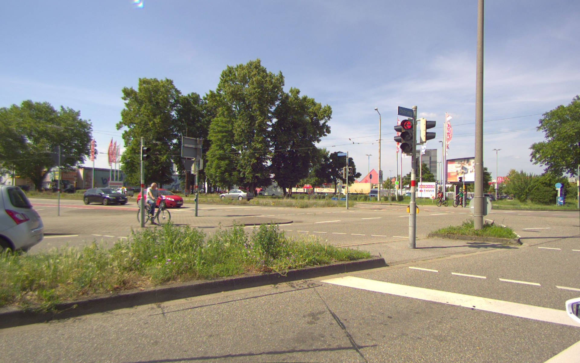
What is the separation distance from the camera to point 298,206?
23.1m

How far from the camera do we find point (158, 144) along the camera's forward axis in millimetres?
56608

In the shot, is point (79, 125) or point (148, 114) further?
point (79, 125)

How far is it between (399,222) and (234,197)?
22254 millimetres

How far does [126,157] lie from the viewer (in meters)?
62.9

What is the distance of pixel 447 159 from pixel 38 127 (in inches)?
3205

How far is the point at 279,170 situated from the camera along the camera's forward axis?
2033 inches

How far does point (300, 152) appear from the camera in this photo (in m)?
49.4

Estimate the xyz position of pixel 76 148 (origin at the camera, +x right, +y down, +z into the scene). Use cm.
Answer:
(-5371, -840, 7403)

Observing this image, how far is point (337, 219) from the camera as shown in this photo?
14.6 m

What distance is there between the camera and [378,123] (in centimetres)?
3720

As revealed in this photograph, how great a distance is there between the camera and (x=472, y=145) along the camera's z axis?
29.2 ft

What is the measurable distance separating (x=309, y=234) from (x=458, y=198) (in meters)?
28.1

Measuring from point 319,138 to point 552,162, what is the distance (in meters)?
32.1

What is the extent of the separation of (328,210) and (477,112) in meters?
11.7

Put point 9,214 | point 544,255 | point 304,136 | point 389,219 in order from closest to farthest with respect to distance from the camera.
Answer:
point 9,214 → point 544,255 → point 389,219 → point 304,136

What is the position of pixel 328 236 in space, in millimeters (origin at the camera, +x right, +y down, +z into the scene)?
(1113, 1523, 9019)

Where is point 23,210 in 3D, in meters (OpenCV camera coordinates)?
(-4.82, 0.46, 5.33)

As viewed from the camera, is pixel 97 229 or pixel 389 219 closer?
pixel 97 229

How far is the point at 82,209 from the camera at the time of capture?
1891 cm

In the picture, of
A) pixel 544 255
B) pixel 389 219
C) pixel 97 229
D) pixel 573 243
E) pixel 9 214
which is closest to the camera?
pixel 9 214

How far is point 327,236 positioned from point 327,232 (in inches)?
37.6

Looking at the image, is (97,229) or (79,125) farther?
(79,125)
